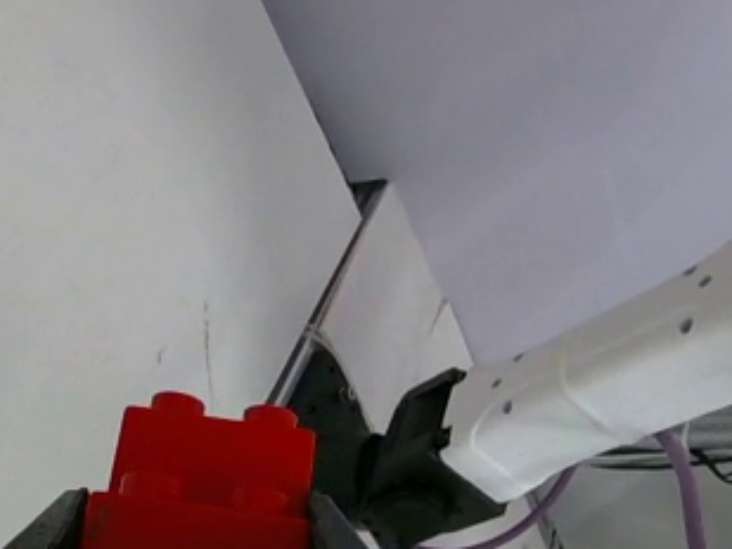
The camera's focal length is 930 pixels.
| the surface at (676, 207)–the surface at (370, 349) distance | 249 mm. |
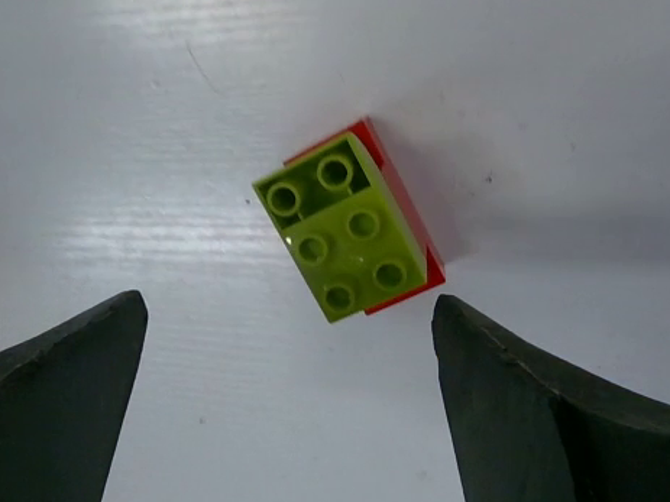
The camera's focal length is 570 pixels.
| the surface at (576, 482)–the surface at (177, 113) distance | 183 mm. |
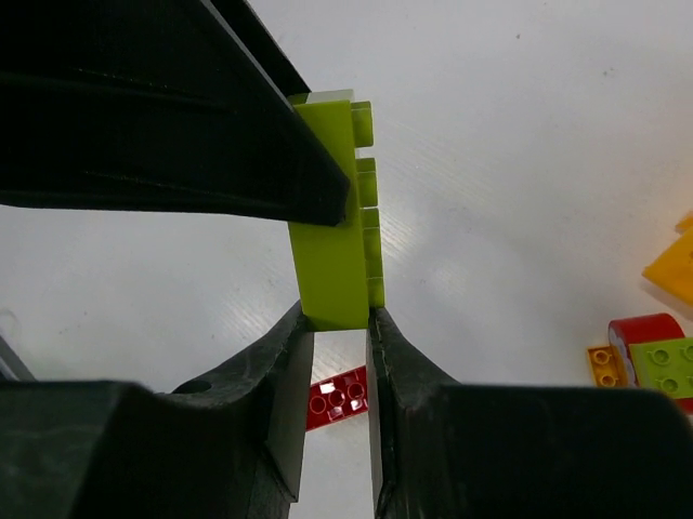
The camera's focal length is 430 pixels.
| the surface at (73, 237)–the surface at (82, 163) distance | 471 mm. |
